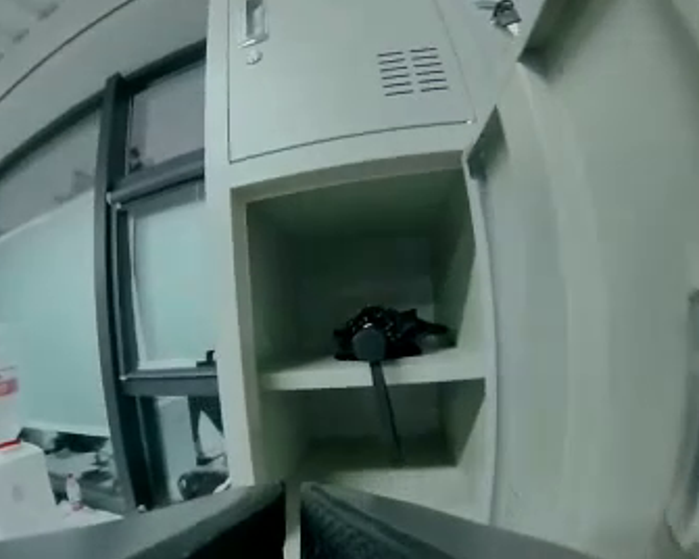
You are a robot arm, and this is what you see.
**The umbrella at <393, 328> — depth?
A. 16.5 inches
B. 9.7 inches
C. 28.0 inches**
A

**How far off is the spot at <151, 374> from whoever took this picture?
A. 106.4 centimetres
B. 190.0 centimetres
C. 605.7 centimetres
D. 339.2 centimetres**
A

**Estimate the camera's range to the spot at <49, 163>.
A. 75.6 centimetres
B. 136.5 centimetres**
B

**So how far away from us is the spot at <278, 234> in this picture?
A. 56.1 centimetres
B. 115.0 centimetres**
A

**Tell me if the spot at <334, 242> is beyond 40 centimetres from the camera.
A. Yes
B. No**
A

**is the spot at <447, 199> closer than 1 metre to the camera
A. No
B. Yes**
B

